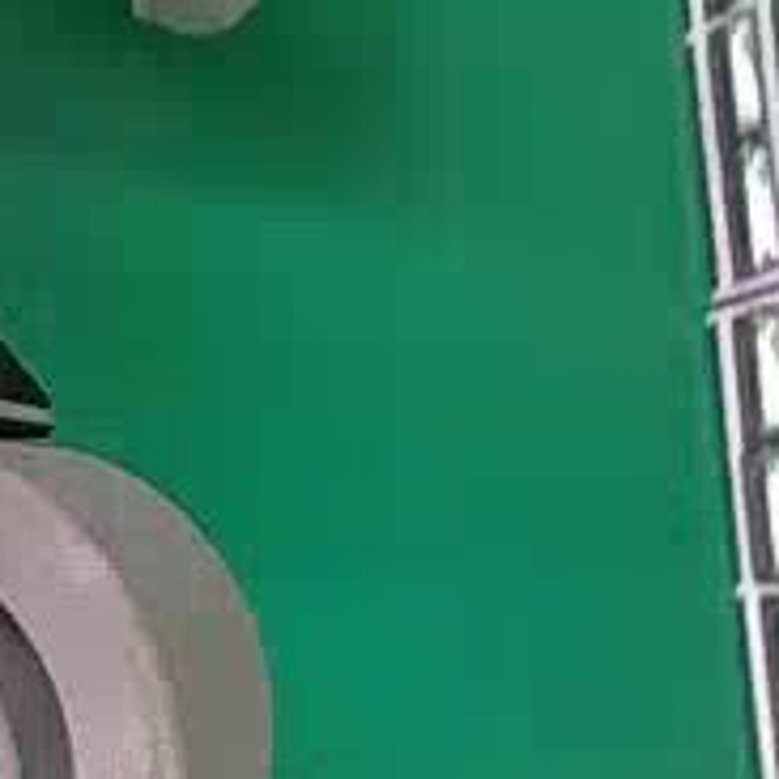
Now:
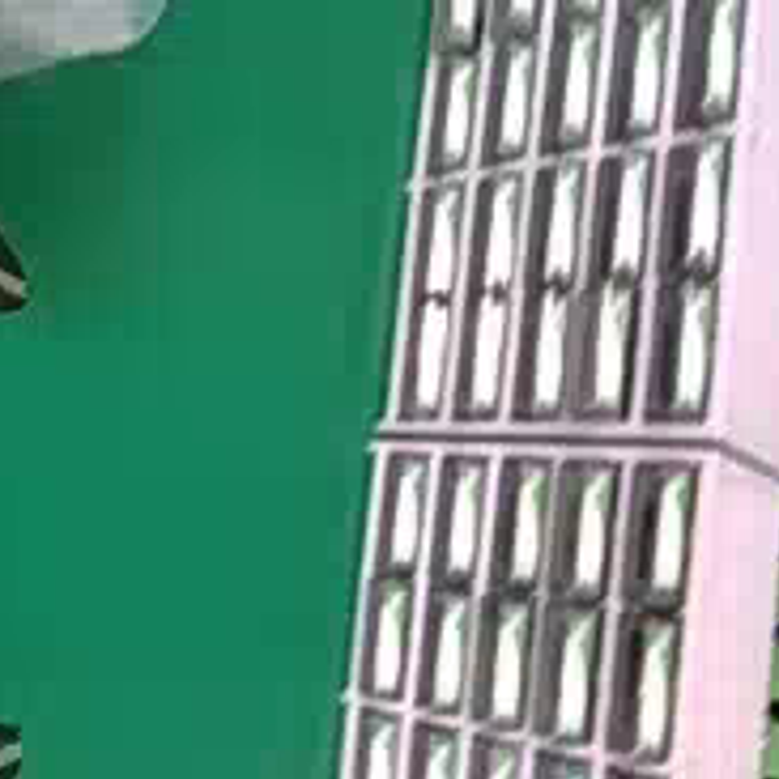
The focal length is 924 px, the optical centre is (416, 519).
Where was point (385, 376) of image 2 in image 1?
[708, 243]
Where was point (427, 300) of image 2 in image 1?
[740, 145]
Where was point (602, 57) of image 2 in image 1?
out of view
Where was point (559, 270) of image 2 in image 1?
out of view
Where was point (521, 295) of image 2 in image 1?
out of view
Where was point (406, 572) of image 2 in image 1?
out of view
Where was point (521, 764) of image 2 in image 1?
out of view
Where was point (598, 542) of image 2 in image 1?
out of view
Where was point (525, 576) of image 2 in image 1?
out of view
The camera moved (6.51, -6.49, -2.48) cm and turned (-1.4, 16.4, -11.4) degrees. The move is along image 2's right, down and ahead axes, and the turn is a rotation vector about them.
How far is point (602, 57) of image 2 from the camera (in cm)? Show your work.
Match in image 1: out of view, so can't triangulate
Depth ~ 52.6 cm
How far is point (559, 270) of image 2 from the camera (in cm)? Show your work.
Match in image 1: out of view, so can't triangulate
Depth ~ 52.7 cm
